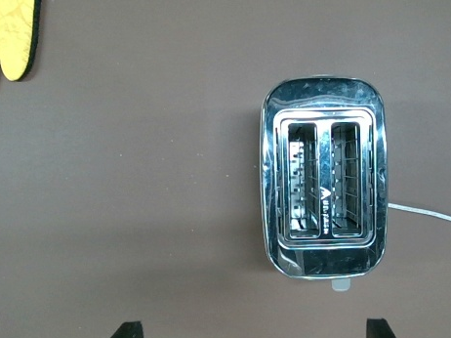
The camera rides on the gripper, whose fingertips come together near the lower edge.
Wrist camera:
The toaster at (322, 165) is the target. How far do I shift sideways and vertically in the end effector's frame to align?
right by 65 mm and up by 53 mm
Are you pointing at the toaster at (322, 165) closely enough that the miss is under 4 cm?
no
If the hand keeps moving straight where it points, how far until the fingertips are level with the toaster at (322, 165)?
306 mm
